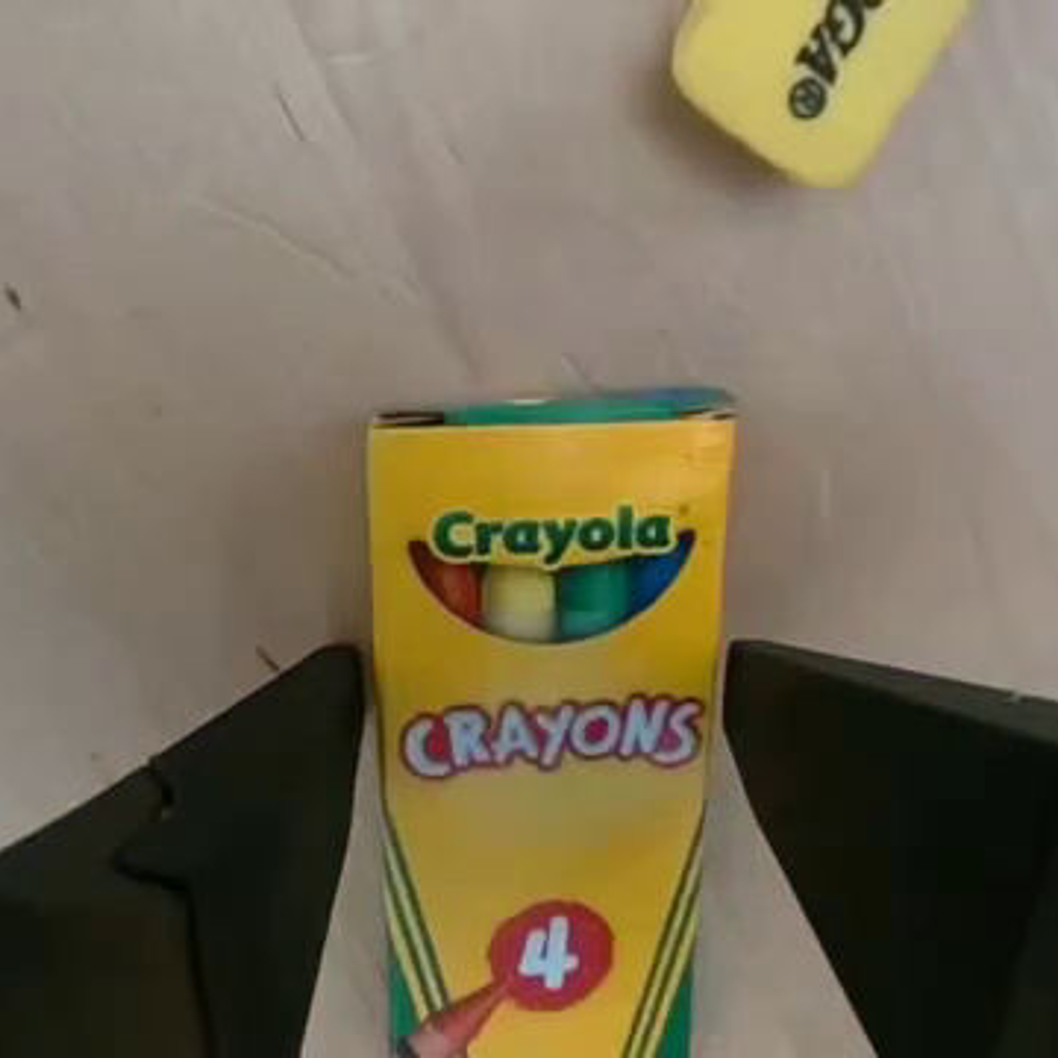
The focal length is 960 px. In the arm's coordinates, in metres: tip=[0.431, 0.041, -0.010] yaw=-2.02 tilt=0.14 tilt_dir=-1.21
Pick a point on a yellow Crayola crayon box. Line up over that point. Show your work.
Yellow Crayola crayon box: pixel (548, 501)
Spot straight below the gripper: (560, 688)
Error right in the picture ≈ -0.004 m
Error up in the picture ≈ 0.025 m
Picture right, in the arm's axes = (cos(yaw), sin(yaw)) = (cos(-2.02), sin(-2.02)) = (-0.434, -0.901)
Picture up, in the arm's axes = (-sin(yaw), cos(yaw)) = (0.901, -0.434)
Move = error right × picture right + error up × picture up = -0.004 × (-0.434, -0.901) + 0.025 × (0.901, -0.434) = (0.024, -0.007) m
Goal = tip + move = (0.431, 0.041) + (0.024, -0.007) = (0.455, 0.034) m
Length of the move = √(0.024² + (-0.007)²) = 0.025 m
Lined up already (within 0.02 m)? 0.025 ≥ 0.02, so no
